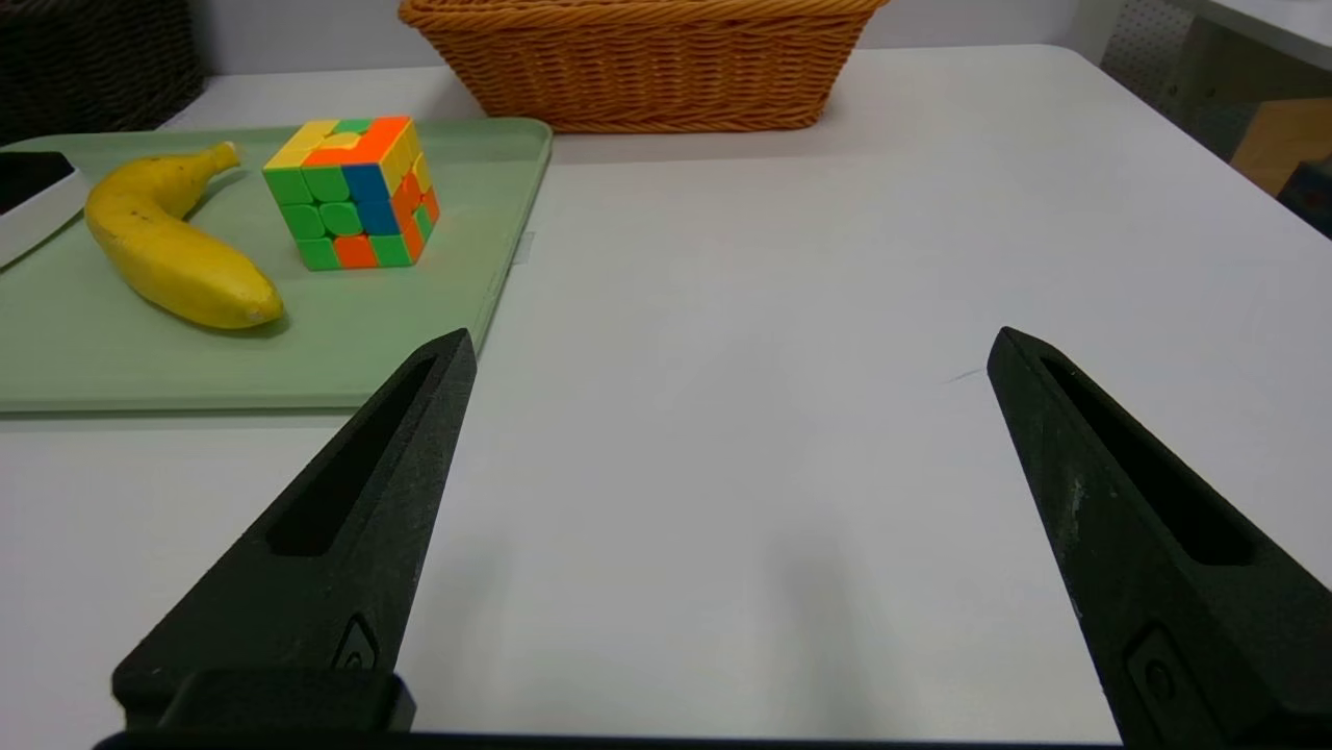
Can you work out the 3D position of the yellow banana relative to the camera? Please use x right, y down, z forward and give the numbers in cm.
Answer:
(-21.3, -5.0, 28.8)
